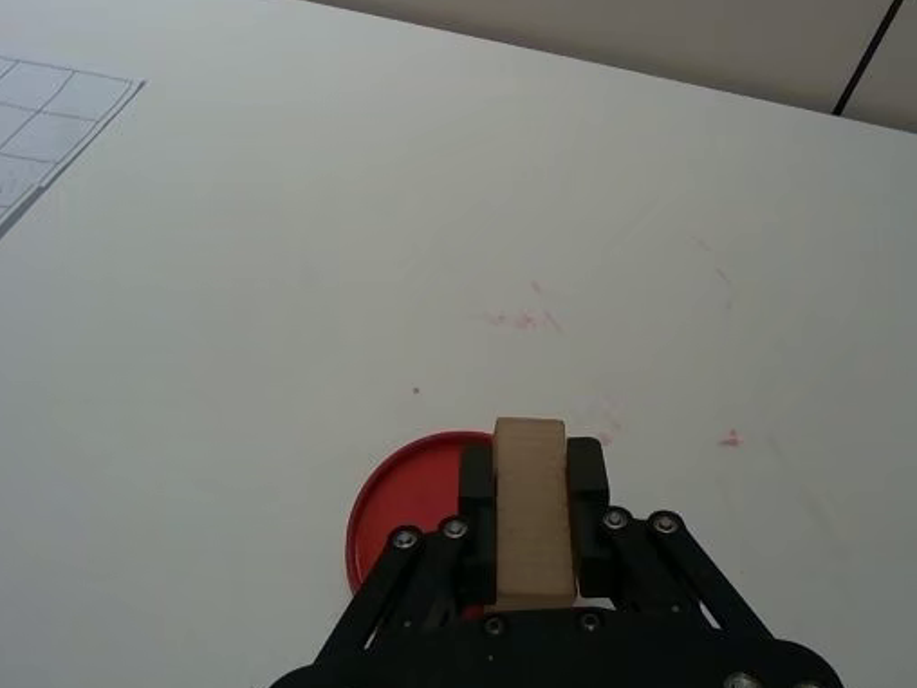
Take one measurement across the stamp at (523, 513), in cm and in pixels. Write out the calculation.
Physical span ≈ 1.6 cm
Edges: (497, 513), (569, 513)
Apparent span = 569 - 497 = 72 px
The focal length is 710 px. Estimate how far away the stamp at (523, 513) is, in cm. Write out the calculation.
Distance = focal length · physical span / apparent span = 710 · 1.6 / 72 = 15.8 cm
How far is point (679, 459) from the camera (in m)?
0.230
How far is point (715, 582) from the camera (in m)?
0.130
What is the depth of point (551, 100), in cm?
34.3
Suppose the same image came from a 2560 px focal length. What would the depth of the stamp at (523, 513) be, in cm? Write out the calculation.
Distance = focal length · physical span / apparent span = 2560 · 1.6 / 72 = 56.9 cm
